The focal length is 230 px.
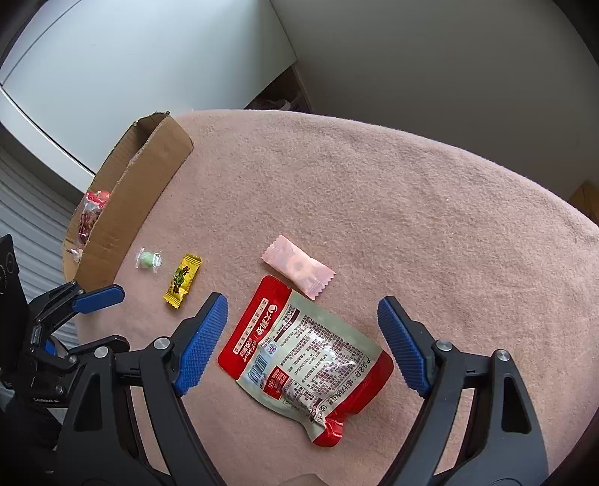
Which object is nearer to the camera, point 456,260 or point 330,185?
point 456,260

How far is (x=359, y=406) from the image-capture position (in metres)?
0.094

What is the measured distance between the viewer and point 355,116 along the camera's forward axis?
683 millimetres

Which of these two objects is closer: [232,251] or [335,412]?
[335,412]

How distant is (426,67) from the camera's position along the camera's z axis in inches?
15.18

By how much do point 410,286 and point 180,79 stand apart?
53.6 centimetres

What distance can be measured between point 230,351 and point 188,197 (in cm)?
16.3

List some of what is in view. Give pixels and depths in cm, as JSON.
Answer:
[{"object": "red pouch", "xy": [305, 359], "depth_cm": 11.6}]

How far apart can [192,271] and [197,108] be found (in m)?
0.429

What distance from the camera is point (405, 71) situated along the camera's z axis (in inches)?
16.98

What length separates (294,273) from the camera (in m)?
0.147

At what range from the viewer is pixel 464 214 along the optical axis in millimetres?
126

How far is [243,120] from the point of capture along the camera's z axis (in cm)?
25.0

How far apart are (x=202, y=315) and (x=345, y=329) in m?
0.077

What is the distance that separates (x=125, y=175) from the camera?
19.7 cm

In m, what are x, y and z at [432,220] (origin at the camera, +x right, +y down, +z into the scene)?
(0.086, -0.010, 0.133)

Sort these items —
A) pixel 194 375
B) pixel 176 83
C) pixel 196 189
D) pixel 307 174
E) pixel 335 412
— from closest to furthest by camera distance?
1. pixel 194 375
2. pixel 335 412
3. pixel 307 174
4. pixel 196 189
5. pixel 176 83

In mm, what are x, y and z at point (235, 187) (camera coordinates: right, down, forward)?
(-61, -46, 206)
